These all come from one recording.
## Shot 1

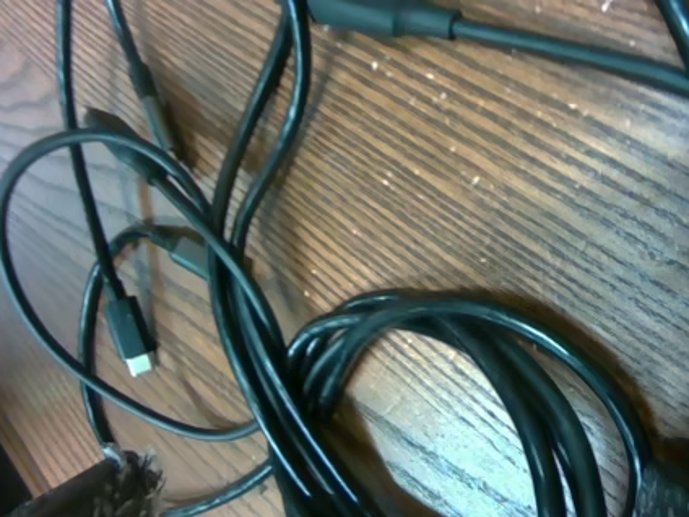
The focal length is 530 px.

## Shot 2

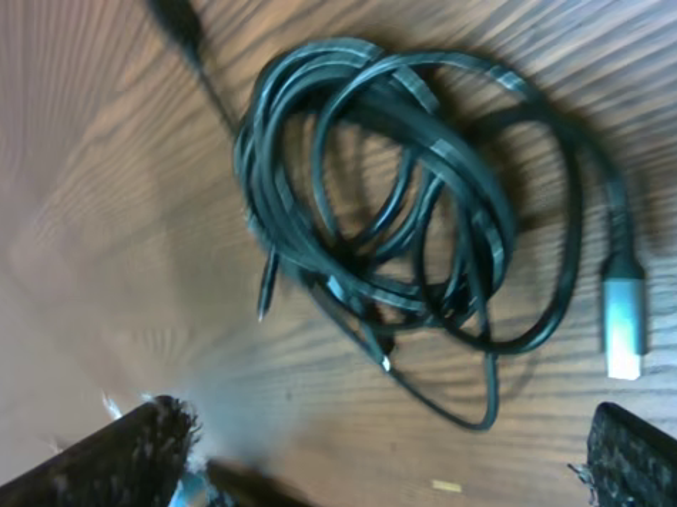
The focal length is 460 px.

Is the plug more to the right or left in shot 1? left
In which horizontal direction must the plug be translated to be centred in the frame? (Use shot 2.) left
